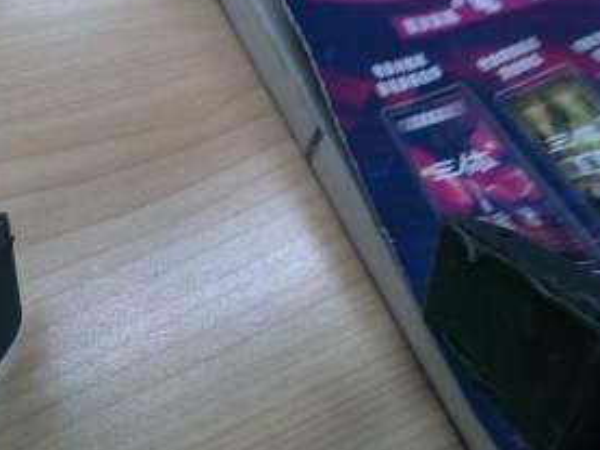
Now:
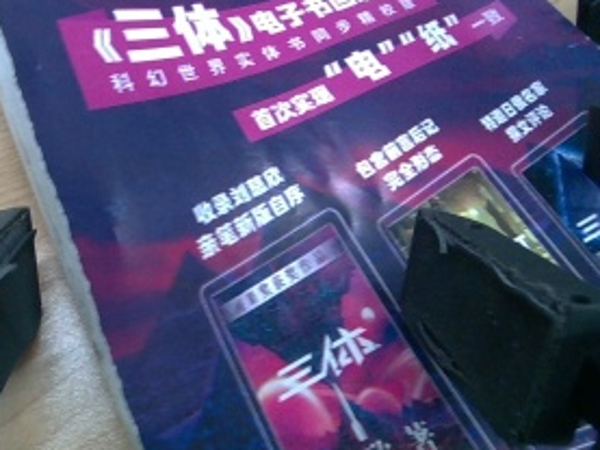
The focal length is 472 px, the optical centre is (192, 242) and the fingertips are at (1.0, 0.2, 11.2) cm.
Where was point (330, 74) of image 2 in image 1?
[456, 4]
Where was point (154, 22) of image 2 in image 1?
out of view
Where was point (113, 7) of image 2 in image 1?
out of view
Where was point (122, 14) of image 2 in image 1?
out of view
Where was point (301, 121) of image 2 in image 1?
[437, 31]
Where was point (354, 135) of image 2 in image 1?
[476, 42]
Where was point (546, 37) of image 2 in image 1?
out of view
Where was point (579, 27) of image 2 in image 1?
out of view
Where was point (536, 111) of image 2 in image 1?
out of view
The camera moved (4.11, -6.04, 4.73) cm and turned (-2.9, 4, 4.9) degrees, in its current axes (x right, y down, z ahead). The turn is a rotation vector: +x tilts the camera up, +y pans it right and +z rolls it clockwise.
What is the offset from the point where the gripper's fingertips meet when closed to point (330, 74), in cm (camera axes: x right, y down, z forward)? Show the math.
In image 1: (456, 4)
Lens distortion: small
With the camera's turn undone = (456, 4) rotated by (2.9, -4, -4.9) degrees = (399, -38)
Parallax in y = -38 - 74 = -112 px
Pixels from centre = -38 - 242 = -280 px
Depth = (focal length * move down - pixels from centre * move ahead) / parallax = (472 * (-6.04) - (-280) * 4.73) / (-112) = (-2850.88 - (-1324.4)) / (-112) = -1526.48 / (-112) = 13.6 cm
Right of the camera = (x - centre x) * depth / focal length = (330 - 192) * 13.6 / 472 = 4.0 cm
Down from the camera = (y - centre y) * depth / focal length = (74 - 242) * 13.6 / 472 = -4.8 cm
Offset = (right, down, depth) - fingertips = (4.0, -4.8, 13.6) - (1.0, 0.2, 11.2) = (3.0, -5.0, 2.4) cm
Would the fingertips close on that exact spot? no
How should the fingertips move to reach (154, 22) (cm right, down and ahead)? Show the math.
In image 1: out of view, so can't triangulate
Depth ≈ 12.1 cm
Right of the camera = (x - centre x) * depth / focal length = (154 - 192) * 12.1 / 472 = -1.0 cm
Down from the camera = (y - centre y) * depth / focal length = (22 - 242) * 12.1 / 472 = -5.6 cm
Offset = (right, down, depth) - fingertips = (-1.0, -5.6, 12.1) - (1.0, 0.2, 11.2) = (-2.0, -5.8, 0.9) cm
Would the fingertips close on that exact spot? no
